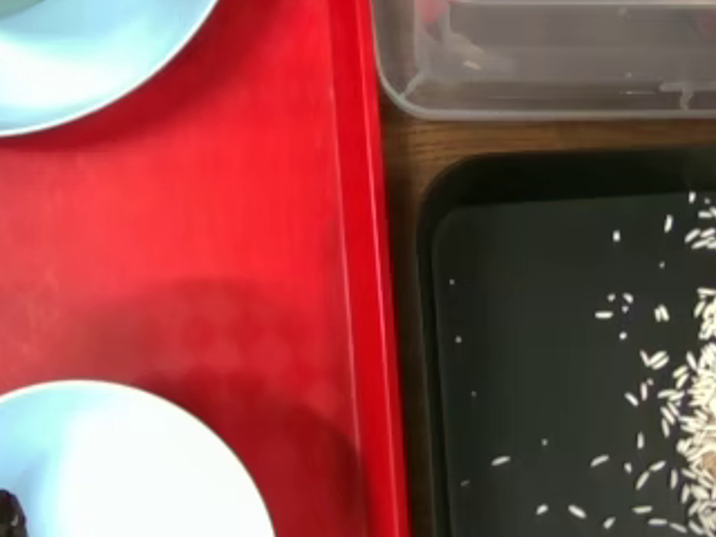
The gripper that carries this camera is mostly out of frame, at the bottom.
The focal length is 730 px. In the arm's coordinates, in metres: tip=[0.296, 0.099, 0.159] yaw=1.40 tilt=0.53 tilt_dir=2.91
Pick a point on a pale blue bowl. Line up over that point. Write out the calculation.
Pale blue bowl: at (90, 533)
Going straight down, the gripper lands at: (359, 405)
Error right in the picture ~ -0.092 m
Error up in the picture ~ -0.043 m
Picture right, in the arm's axes = (cos(yaw), sin(yaw)) = (cos(1.40), sin(1.40)) = (0.170, 0.985)
Picture up, in the arm's axes = (-sin(yaw), cos(yaw)) = (-0.985, 0.170)
Move = error right * picture right + error up * picture up = -0.092 * (0.170, 0.985) + (-0.043) * (-0.985, 0.170) = (0.027, -0.098) m
New position = tip + move = (0.296, 0.099) + (0.027, -0.098) = (0.323, 0.001) m
Distance to move = sqrt(0.027**2 + (-0.098)**2) = 0.102 m
Already lined up (within 0.02 m)? 0.102 >= 0.02, so no
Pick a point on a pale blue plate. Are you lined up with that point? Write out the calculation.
Pale blue plate: at (112, 52)
Going straight down, the gripper lands at: (359, 405)
Error right in the picture ~ -0.092 m
Error up in the picture ~ 0.129 m
Picture right, in the arm's axes = (cos(yaw), sin(yaw)) = (cos(1.40), sin(1.40)) = (0.170, 0.985)
Picture up, in the arm's axes = (-sin(yaw), cos(yaw)) = (-0.985, 0.170)
Move = error right * picture right + error up * picture up = -0.092 * (0.170, 0.985) + 0.129 * (-0.985, 0.170) = (-0.143, -0.069) m
New position = tip + move = (0.296, 0.099) + (-0.143, -0.069) = (0.153, 0.030) m
Distance to move = sqrt((-0.143)**2 + (-0.069)**2) = 0.159 m
Lined up (within 0.02 m)? 0.159 >= 0.02, so no
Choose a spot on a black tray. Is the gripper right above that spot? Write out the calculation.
Black tray: at (560, 379)
Going straight down, the gripper lands at: (359, 405)
Error right in the picture ~ 0.072 m
Error up in the picture ~ 0.009 m
Picture right, in the arm's axes = (cos(yaw), sin(yaw)) = (cos(1.40), sin(1.40)) = (0.170, 0.985)
Picture up, in the arm's axes = (-sin(yaw), cos(yaw)) = (-0.985, 0.170)
Move = error right * picture right + error up * picture up = 0.072 * (0.170, 0.985) + 0.009 * (-0.985, 0.170) = (0.003, 0.072) m
New position = tip + move = (0.296, 0.099) + (0.003, 0.072) = (0.299, 0.171) m
Distance to move = sqrt(0.003**2 + 0.072**2) = 0.072 m
Lined up (within 0.02 m)? 0.072 >= 0.02, so no
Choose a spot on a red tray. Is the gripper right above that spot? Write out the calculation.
Red tray: at (3, 242)
Going straight down, the gripper lands at: (359, 405)
Error right in the picture ~ -0.130 m
Error up in the picture ~ 0.058 m
Picture right, in the arm's axes = (cos(yaw), sin(yaw)) = (cos(1.40), sin(1.40)) = (0.170, 0.985)
Picture up, in the arm's axes = (-sin(yaw), cos(yaw)) = (-0.985, 0.170)
Move = error right * picture right + error up * picture up = -0.130 * (0.170, 0.985) + 0.058 * (-0.985, 0.170) = (-0.079, -0.118) m
New position = tip + move = (0.296, 0.099) + (-0.079, -0.118) = (0.217, -0.019) m
Distance to move = sqrt((-0.079)**2 + (-0.118)**2) = 0.142 m
Lined up (within 0.02 m)? 0.142 >= 0.02, so no
